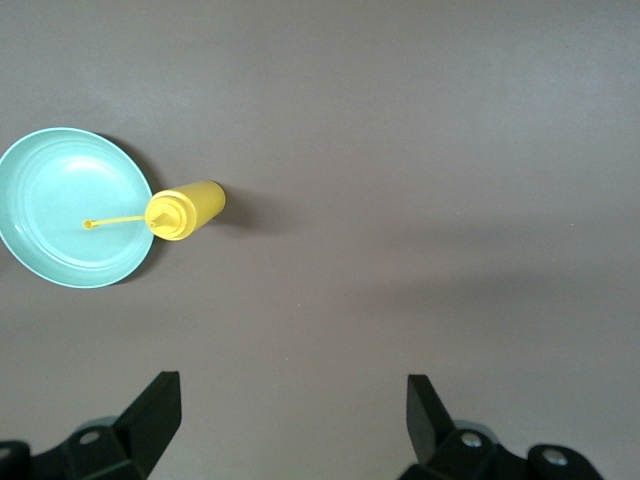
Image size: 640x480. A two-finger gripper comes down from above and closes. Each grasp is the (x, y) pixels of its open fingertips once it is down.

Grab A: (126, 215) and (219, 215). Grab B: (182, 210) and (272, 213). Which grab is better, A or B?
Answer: A

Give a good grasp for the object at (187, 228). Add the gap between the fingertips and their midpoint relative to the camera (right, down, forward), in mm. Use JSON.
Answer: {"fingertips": [[156, 183], [188, 244]], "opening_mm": 63, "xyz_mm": [-140, -25, 359]}

